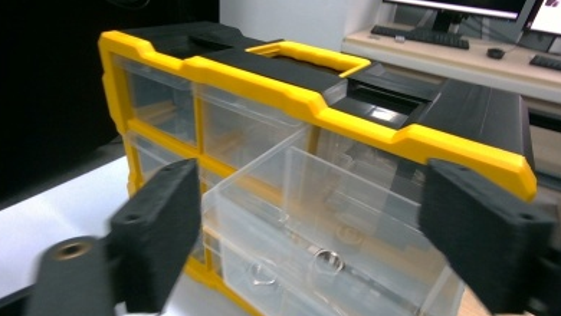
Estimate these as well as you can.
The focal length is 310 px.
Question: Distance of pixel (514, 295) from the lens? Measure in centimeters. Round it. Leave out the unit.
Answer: 7

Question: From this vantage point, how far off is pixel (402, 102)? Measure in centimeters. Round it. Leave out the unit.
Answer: 24

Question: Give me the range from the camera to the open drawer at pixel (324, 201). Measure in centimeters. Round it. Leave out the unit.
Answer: 21

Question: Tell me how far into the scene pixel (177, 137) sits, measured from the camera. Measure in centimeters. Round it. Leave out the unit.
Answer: 34

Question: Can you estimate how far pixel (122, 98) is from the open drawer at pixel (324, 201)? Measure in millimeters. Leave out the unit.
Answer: 277

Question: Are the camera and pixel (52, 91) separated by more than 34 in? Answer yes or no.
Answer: Yes

